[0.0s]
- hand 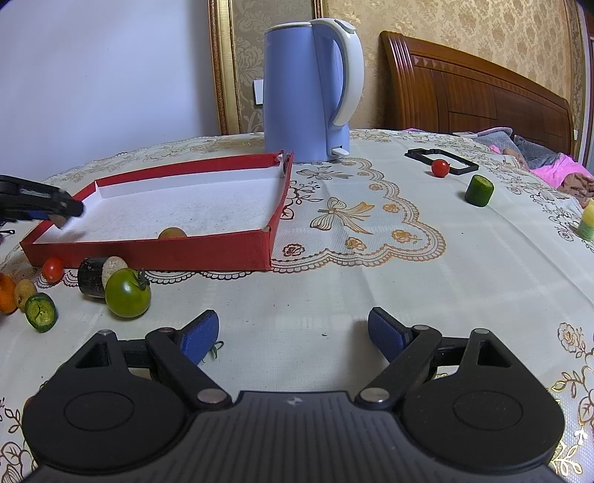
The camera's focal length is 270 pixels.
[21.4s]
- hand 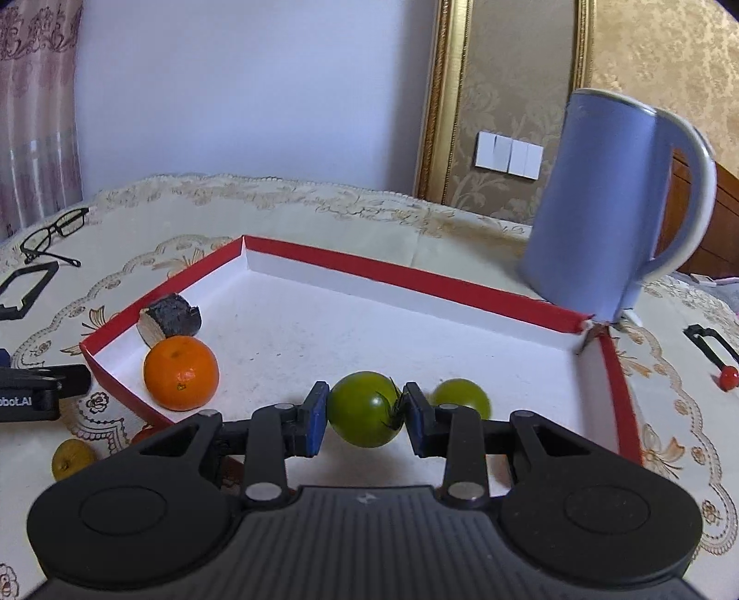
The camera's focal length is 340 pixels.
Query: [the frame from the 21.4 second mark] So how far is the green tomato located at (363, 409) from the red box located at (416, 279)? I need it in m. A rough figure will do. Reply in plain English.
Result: The distance separating the green tomato located at (363, 409) and the red box located at (416, 279) is roughly 0.16 metres.
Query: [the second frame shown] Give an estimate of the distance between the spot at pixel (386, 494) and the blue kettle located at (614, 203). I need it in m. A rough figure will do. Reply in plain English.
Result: The segment joining the spot at pixel (386, 494) and the blue kettle located at (614, 203) has a length of 0.33 metres.
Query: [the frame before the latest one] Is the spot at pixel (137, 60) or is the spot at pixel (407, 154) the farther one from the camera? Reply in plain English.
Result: Of the pair the spot at pixel (137, 60) and the spot at pixel (407, 154), the one farther out is the spot at pixel (137, 60).
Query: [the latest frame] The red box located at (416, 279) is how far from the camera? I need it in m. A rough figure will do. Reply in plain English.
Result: From where the picture was taken, the red box located at (416, 279) is about 0.27 metres away.
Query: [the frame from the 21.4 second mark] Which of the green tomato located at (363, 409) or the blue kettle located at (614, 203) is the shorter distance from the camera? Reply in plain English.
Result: Comparing the green tomato located at (363, 409) with the blue kettle located at (614, 203), the nearer to the camera is the green tomato.
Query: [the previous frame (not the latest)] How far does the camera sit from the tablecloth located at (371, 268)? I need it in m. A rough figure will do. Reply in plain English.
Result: The distance between the lens and the tablecloth located at (371, 268) is 0.20 metres.
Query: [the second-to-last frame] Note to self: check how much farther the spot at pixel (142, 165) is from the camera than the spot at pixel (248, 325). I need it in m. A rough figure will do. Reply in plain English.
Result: Relative to the spot at pixel (248, 325), the spot at pixel (142, 165) is further back by 0.34 metres.
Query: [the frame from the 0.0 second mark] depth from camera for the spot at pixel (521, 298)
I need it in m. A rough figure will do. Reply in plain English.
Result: Relative to the camera, the spot at pixel (521, 298) sits at a depth of 0.16 metres.
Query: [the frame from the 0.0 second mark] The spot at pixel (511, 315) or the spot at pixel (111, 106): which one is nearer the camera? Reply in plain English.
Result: Between the spot at pixel (511, 315) and the spot at pixel (111, 106), the one closer to the camera is the spot at pixel (511, 315).
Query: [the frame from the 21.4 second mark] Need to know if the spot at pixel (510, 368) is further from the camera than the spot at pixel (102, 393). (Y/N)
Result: Y
